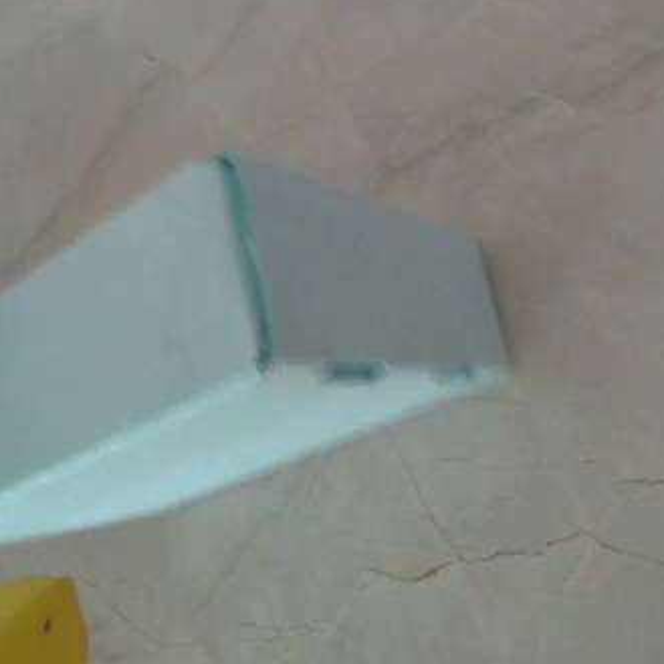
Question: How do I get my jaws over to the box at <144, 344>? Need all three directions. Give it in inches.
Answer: left by 1.8 in, then up by 0.1 in, then forward by 2.5 in

